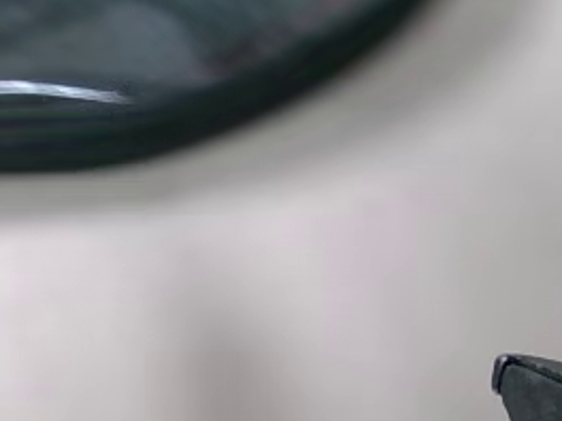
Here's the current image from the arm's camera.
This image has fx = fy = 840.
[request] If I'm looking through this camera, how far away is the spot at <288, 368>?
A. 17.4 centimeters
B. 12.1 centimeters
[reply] A
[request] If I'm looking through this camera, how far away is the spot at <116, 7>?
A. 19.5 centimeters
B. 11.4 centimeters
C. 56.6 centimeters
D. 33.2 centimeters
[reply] A
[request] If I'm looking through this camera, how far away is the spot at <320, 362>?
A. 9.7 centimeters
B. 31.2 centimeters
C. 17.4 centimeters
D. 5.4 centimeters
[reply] C
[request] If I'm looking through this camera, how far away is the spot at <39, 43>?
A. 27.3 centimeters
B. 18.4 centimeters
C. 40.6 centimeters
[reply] B
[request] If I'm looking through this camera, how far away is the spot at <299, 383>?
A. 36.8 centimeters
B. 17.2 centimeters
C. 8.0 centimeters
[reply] B
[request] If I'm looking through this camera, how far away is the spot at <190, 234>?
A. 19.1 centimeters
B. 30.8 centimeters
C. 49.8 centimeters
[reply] A
